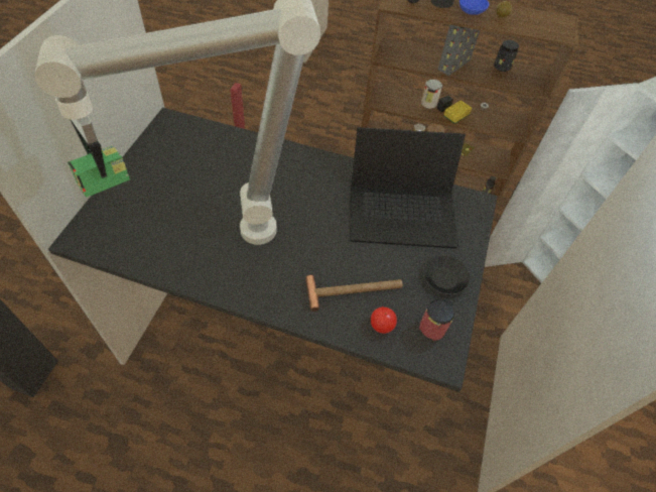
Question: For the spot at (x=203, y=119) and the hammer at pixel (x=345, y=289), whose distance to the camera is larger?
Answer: The spot at (x=203, y=119)

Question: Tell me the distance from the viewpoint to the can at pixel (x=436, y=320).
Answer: 4.5 feet

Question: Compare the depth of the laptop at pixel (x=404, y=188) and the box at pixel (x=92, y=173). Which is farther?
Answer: The laptop

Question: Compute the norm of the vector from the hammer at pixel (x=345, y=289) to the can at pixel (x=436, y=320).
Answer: 0.9 feet

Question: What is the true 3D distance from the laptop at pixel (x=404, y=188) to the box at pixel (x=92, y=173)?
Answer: 3.3 feet

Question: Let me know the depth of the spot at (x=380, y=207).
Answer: 5.7 feet

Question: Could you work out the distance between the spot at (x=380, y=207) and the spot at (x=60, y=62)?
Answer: 3.4 feet

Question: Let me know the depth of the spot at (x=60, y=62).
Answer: 3.4 feet

